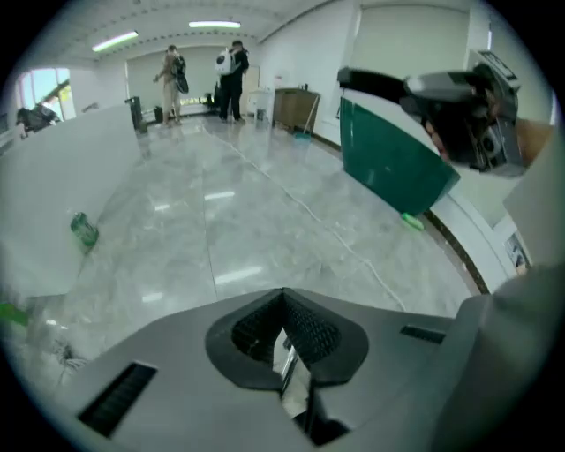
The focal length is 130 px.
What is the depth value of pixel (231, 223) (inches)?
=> 21.6
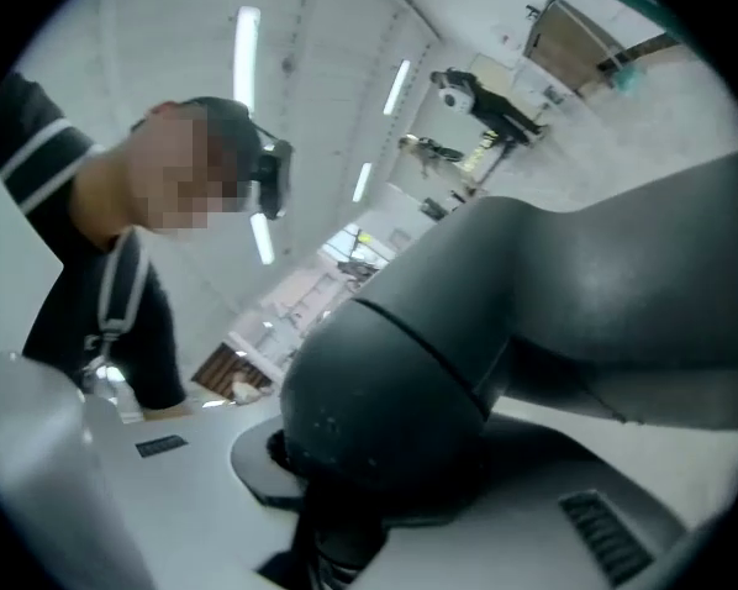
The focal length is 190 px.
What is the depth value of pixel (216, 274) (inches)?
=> 107.5
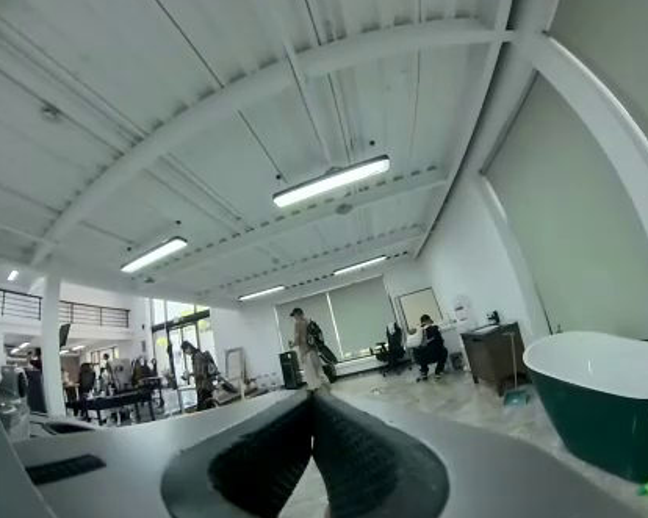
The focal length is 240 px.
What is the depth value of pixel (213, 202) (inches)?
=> 102.2
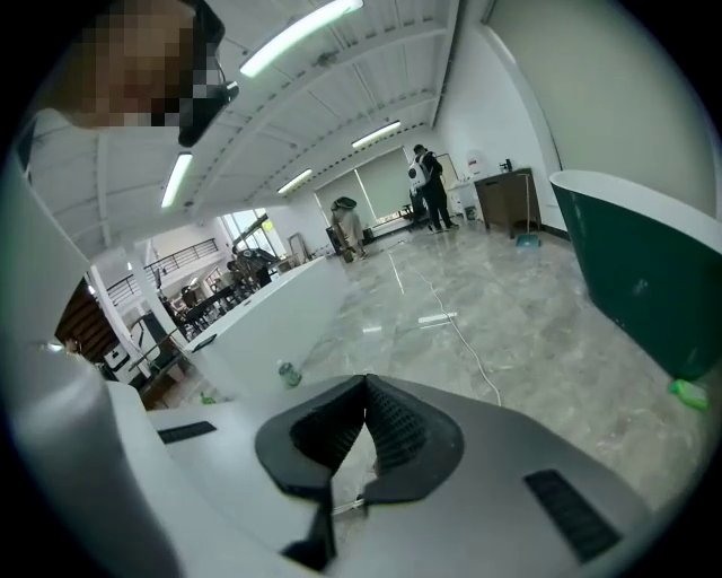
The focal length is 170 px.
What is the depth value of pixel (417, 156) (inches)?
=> 101.6
